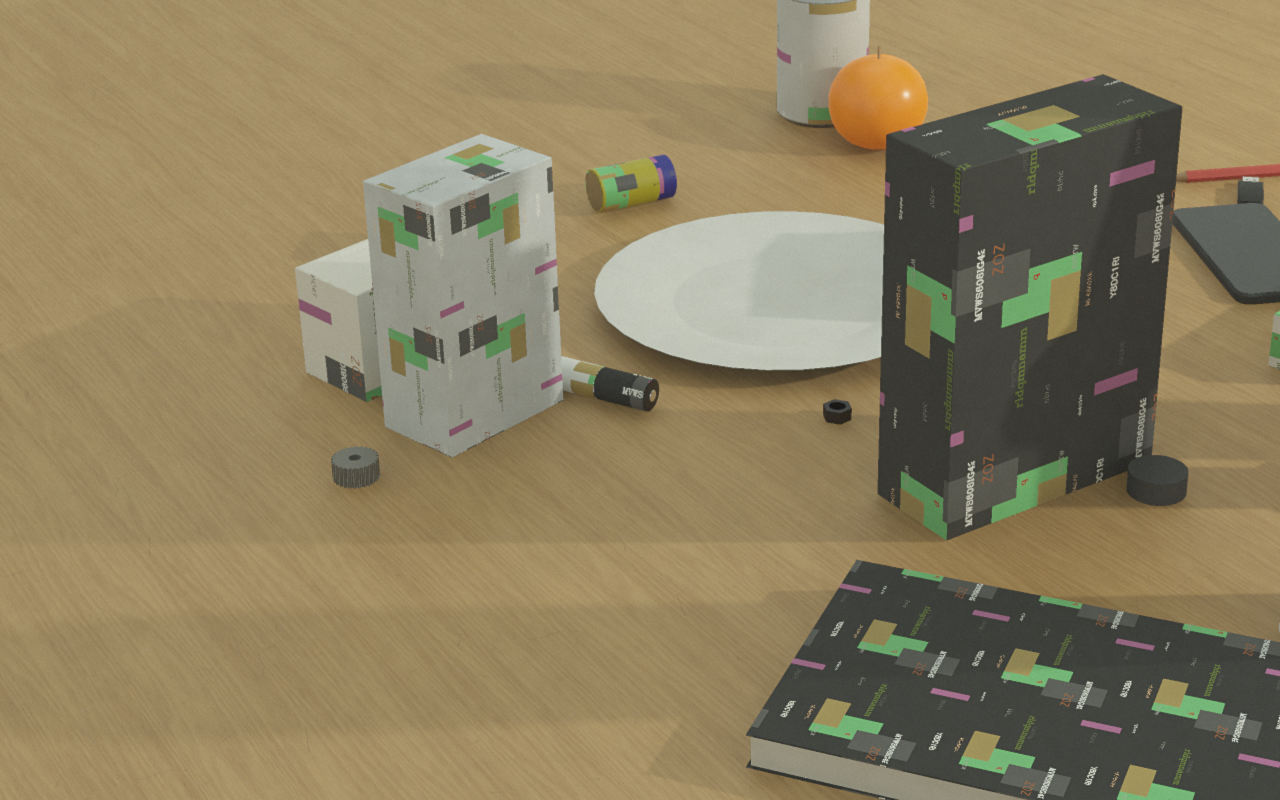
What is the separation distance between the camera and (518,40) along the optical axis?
6.800ft

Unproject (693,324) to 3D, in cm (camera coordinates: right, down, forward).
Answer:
(3.6, -5.1, 154.4)

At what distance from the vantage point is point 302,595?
4.163 ft

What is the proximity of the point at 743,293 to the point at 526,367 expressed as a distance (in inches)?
8.64

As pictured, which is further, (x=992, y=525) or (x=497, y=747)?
(x=992, y=525)

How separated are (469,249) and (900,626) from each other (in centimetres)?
35.2

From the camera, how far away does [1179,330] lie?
1.53 meters

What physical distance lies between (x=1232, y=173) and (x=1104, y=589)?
594 millimetres

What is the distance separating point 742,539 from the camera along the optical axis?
1.31 m

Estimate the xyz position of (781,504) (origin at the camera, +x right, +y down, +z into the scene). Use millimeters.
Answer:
(82, 61, 1341)

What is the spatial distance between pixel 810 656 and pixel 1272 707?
22.7 cm

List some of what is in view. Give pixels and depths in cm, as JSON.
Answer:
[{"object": "battery", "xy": [609, 384], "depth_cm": 144.5}, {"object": "plate", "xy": [752, 290], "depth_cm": 158.9}]

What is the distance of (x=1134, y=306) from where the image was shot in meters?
1.31

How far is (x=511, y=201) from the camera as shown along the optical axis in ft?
4.49

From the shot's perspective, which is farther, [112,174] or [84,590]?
[112,174]

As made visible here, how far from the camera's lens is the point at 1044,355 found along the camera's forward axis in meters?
1.28

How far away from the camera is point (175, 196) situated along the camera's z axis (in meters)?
1.77
